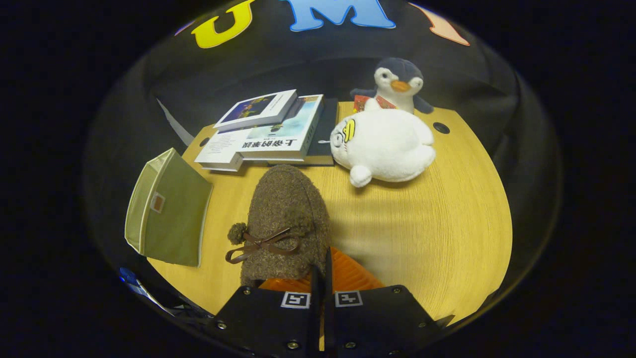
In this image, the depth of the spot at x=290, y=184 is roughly 14.9 centimeters.
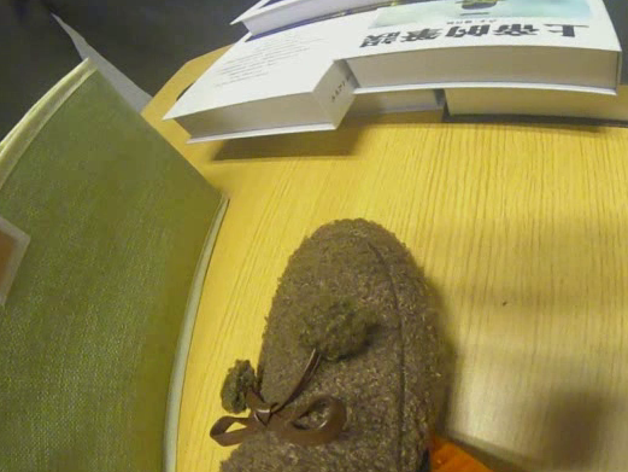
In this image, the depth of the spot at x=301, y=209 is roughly 27.4 centimeters.
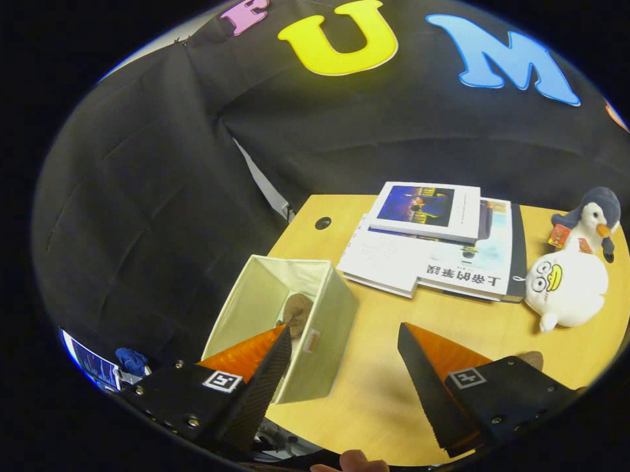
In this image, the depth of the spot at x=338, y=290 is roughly 35.0 centimeters.
